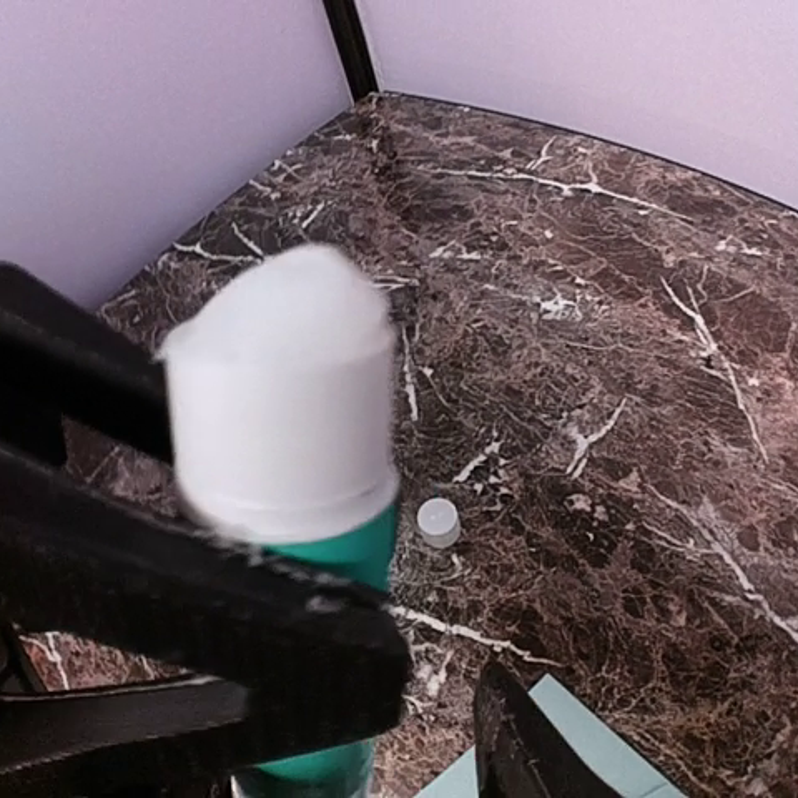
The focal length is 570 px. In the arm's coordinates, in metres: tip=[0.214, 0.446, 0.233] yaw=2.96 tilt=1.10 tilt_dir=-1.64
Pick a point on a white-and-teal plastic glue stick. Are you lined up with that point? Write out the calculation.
White-and-teal plastic glue stick: pixel (280, 369)
Going straight down, the gripper lands at: (353, 689)
Error right in the image ≈ 0.011 m (measured parallel to the ground, though from here the point appears left of the landing spot)
Error up in the image ≈ 0.014 m
Image right, in the arm's axes = (cos(yaw), sin(yaw)) = (cos(2.96), sin(2.96)) = (-0.984, 0.181)
Image up, in the arm's axes = (-sin(yaw), cos(yaw)) = (-0.181, -0.984)
Move = error right × image right + error up × image up = 0.011 × (-0.984, 0.181) + 0.014 × (-0.181, -0.984) = (-0.013, -0.012) m
New position = tip + move = (0.214, 0.446) + (-0.013, -0.012) = (0.201, 0.434) m
Distance to move = √((-0.013)² + (-0.012)²) = 0.018 m
Lined up (within 0.02 m)? 0.018 < 0.02, so yes
